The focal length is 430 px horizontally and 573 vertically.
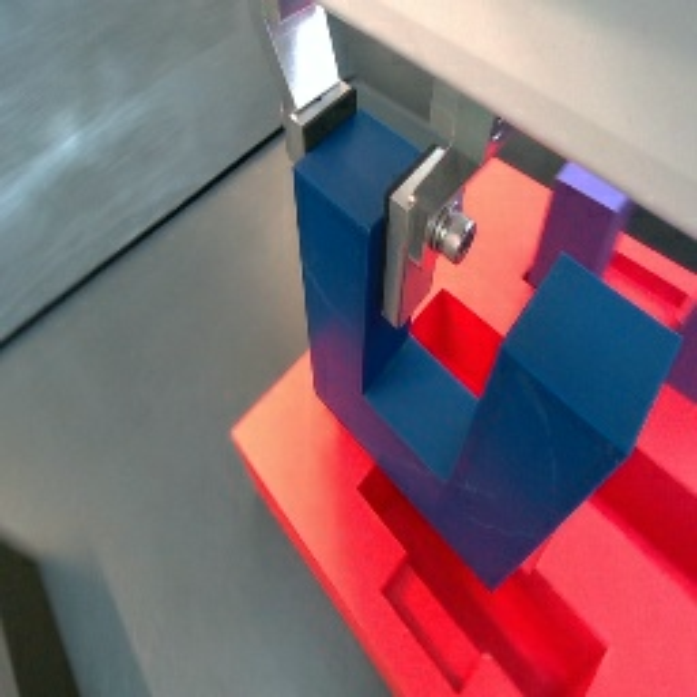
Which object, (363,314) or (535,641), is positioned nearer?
(363,314)

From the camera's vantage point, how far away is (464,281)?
0.249 metres

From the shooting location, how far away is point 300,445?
0.211 m

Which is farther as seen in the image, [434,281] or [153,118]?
[153,118]

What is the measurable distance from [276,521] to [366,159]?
0.175 meters

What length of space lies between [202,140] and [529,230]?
0.971ft

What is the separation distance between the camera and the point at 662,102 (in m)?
0.054

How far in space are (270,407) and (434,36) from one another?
17.0 cm

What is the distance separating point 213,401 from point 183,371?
3.3cm

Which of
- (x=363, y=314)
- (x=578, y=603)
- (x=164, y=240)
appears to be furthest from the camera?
(x=164, y=240)

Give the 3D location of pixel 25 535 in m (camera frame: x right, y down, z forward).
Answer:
(-0.195, 0.087, 0.260)

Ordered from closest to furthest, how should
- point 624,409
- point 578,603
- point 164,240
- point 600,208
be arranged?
1. point 624,409
2. point 578,603
3. point 600,208
4. point 164,240

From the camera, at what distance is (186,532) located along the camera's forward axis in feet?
0.825

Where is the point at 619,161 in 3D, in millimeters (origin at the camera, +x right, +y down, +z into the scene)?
(41, -20, 62)

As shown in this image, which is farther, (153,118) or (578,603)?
(153,118)

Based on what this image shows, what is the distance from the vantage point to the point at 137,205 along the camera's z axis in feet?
1.224

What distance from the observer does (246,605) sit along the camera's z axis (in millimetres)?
230

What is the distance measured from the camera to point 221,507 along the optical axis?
0.256 m

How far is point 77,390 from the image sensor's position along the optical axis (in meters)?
0.307

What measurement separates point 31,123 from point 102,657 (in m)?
0.315

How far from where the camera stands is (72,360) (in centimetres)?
32.1

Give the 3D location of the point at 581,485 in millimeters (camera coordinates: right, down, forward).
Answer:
(59, 25, 103)

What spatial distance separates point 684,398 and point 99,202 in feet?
1.377
